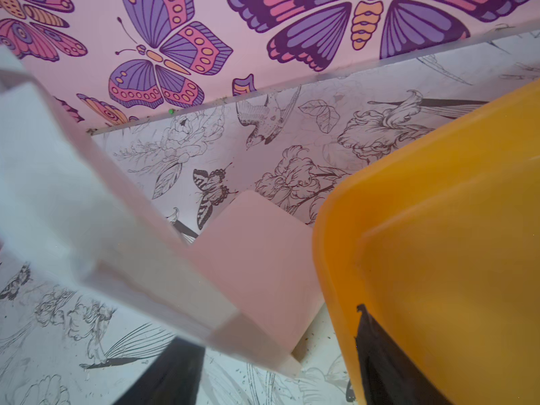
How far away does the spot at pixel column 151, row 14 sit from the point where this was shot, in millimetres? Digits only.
323

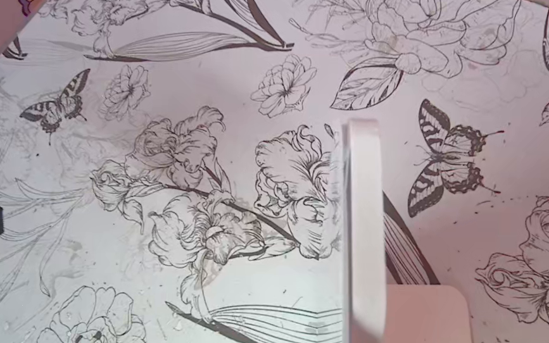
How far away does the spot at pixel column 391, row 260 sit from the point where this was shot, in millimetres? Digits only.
311

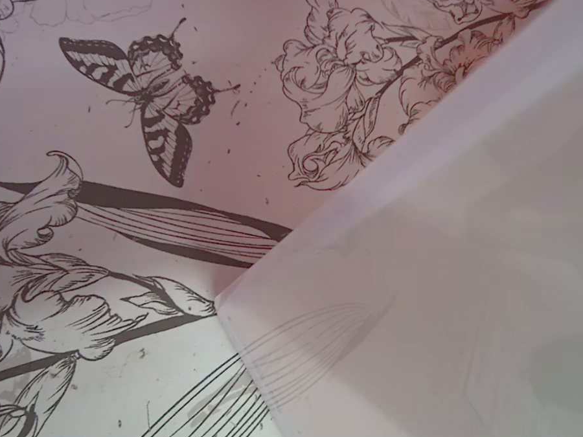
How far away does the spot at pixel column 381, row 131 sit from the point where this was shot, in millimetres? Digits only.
271

